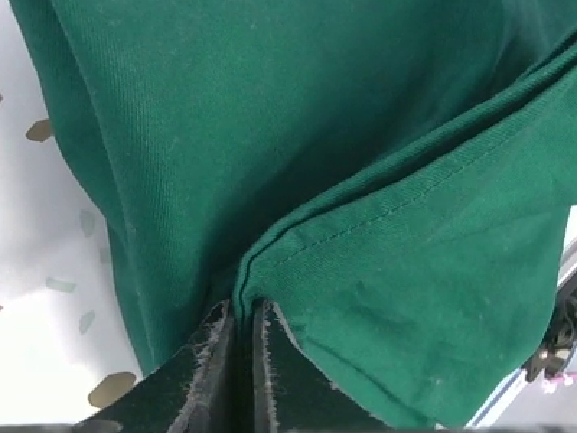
* **depth of the surface at (x=270, y=246) (cm):** 13.7
* **depth reading for the surface at (x=540, y=44) (cm):** 20.8
* **depth to the surface at (x=195, y=192) (cm):** 13.1
* **the surface at (x=69, y=393) depth value (cm):** 19.5
* **range delta the surface at (x=377, y=350) minus the surface at (x=0, y=166) (cm):** 7.5
* **depth to the surface at (x=230, y=199) (cm):** 14.1
